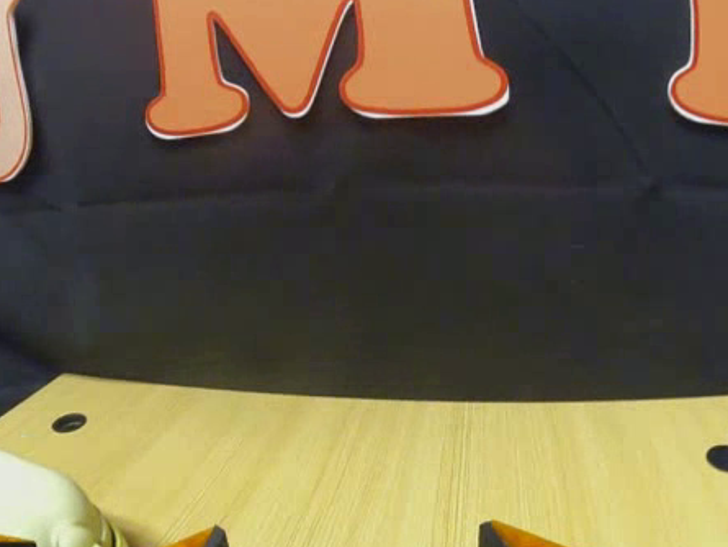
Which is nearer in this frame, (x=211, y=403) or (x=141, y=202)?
(x=141, y=202)

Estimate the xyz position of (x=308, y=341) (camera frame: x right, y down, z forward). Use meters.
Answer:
(-0.067, 0.092, 0.628)

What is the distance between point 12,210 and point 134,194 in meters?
0.225

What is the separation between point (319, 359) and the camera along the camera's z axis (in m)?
0.639

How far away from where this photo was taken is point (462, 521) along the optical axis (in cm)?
44.0

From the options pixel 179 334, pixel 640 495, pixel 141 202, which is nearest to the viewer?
pixel 640 495

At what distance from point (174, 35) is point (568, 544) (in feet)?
2.210

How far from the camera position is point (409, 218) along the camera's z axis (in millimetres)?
521

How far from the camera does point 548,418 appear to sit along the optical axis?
0.586 metres

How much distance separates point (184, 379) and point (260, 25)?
534mm

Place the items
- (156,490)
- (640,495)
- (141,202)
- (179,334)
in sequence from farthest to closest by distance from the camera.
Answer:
(179,334), (141,202), (156,490), (640,495)

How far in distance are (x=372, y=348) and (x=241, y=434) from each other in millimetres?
202

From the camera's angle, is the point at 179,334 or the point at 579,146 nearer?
the point at 579,146

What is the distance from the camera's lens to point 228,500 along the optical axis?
488 millimetres

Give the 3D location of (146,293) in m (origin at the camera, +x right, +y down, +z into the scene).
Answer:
(-0.278, 0.027, 0.637)

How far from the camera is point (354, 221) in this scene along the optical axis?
535 mm

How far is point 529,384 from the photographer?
602 mm

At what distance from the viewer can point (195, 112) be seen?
0.506m

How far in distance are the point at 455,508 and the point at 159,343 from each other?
1.494 ft

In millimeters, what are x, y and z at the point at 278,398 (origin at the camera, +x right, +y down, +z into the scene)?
(-114, 190, 685)

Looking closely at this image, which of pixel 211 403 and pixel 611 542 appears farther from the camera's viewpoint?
pixel 211 403

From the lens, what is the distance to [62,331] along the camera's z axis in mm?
703

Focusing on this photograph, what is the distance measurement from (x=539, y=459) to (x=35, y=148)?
0.735 meters
